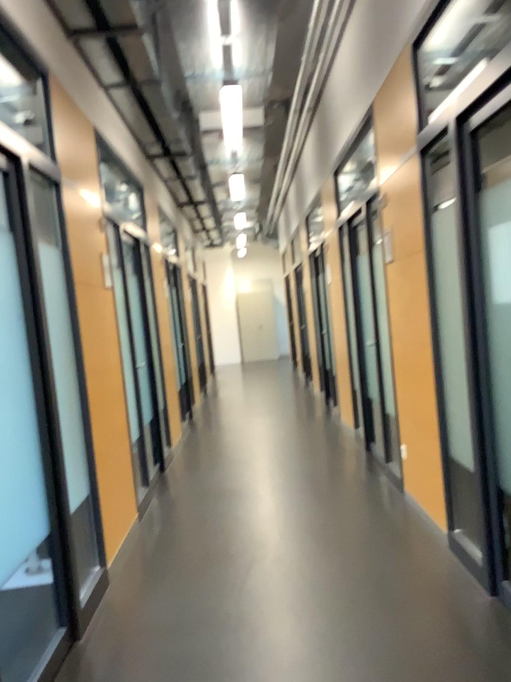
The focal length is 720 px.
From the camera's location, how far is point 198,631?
3.03m

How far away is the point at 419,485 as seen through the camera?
4306mm

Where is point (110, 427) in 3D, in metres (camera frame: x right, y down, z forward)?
(-0.82, 0.49, 4.09)

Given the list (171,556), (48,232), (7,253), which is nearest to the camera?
(7,253)

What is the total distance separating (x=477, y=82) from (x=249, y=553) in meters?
2.61

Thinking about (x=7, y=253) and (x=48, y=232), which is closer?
(x=7, y=253)

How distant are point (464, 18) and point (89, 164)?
90.3 inches

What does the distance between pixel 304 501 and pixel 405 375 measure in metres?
1.17

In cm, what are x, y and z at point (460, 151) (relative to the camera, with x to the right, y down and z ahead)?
(85, -78, 299)

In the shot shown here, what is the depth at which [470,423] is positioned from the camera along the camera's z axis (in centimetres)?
320

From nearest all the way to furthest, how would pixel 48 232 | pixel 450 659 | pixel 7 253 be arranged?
1. pixel 450 659
2. pixel 7 253
3. pixel 48 232

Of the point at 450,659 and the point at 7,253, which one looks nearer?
the point at 450,659

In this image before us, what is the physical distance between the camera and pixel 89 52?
4.76 metres

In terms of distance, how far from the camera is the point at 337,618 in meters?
3.02

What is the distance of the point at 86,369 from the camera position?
12.6ft

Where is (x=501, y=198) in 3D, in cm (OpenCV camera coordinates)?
(91, -52, 266)

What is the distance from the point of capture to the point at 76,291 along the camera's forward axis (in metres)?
3.82

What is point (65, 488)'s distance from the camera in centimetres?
328

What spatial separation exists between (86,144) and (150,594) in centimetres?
263

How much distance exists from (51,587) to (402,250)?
2.62 m

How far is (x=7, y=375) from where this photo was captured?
2.96m

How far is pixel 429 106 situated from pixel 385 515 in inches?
94.7
